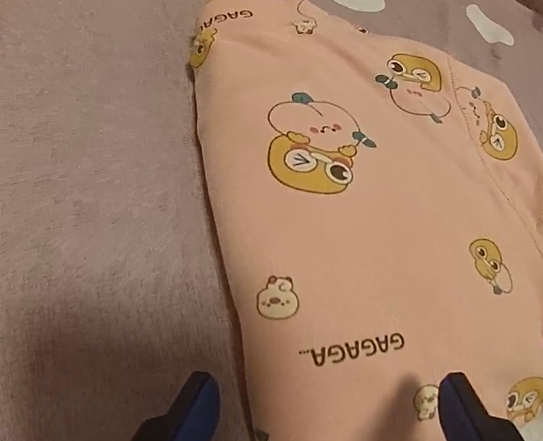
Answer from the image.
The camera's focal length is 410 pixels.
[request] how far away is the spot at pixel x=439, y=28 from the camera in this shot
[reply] 317 mm.
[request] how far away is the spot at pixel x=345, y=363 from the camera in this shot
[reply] 123 mm.
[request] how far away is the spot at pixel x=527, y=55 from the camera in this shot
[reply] 381 mm.
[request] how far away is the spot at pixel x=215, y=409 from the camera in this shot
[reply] 104 mm.
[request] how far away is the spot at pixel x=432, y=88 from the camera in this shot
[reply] 202 mm.
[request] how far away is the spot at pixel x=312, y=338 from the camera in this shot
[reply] 125 mm.
